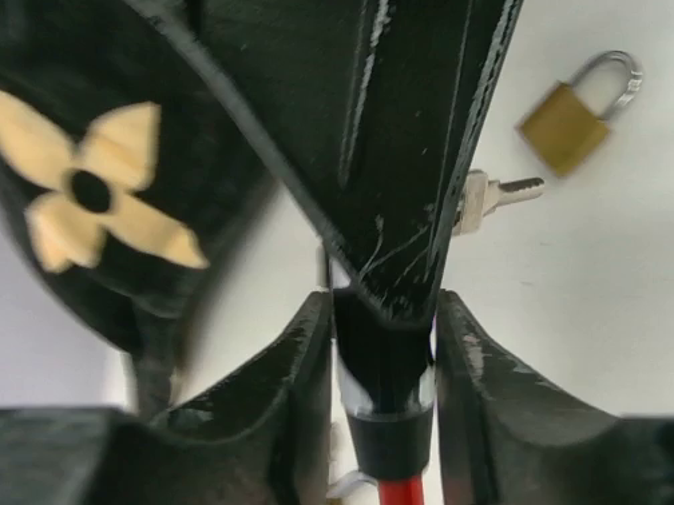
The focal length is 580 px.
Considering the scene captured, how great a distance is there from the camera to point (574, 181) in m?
0.258

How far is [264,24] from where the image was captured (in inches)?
4.01

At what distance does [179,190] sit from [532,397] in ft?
1.191

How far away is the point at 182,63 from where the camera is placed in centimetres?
36.8

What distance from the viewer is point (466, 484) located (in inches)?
2.95

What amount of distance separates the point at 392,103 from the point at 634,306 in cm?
17.2

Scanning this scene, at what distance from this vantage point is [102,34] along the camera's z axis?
0.357 m

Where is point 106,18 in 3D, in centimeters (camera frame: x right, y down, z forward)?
(-13.7, -14.0, 35.3)

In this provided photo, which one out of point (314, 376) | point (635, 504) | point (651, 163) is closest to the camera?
point (635, 504)

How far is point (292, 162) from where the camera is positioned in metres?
0.112

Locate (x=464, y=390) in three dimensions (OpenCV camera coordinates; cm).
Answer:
(1.9, 2.1, 8.5)

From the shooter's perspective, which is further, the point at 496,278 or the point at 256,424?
the point at 496,278

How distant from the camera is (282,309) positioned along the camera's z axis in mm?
423

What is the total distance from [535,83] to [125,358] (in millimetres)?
516

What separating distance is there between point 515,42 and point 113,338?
405mm

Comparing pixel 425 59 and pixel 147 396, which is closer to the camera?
pixel 425 59

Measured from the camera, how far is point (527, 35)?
11.43 inches

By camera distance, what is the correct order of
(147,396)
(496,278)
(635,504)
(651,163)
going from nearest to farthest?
1. (635,504)
2. (651,163)
3. (496,278)
4. (147,396)

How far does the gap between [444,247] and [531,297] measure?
0.527 feet

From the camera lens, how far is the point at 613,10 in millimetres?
254

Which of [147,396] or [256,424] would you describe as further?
[147,396]

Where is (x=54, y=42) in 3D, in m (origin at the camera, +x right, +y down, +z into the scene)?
(-0.171, -0.128, 0.362)

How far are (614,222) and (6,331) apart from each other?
618 mm
